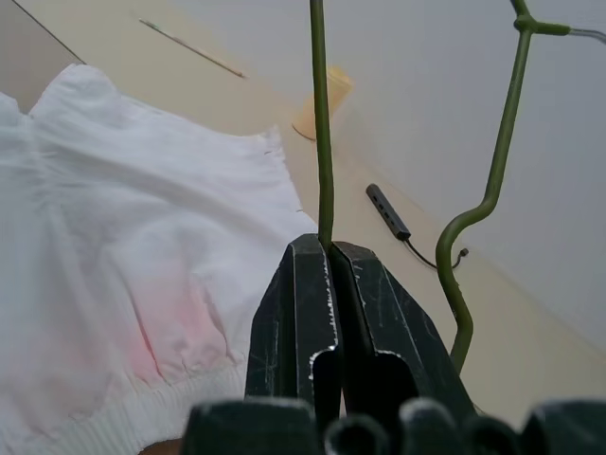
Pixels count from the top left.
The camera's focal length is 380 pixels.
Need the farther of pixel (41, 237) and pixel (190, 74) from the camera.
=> Pixel (190, 74).
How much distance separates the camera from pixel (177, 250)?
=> 278 mm.
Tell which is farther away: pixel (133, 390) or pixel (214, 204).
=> Pixel (214, 204).
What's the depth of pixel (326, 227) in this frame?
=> 98 mm.
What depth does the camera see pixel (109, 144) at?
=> 334 mm.
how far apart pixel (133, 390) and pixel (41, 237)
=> 112 mm.
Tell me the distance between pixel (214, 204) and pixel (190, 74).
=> 315 mm.
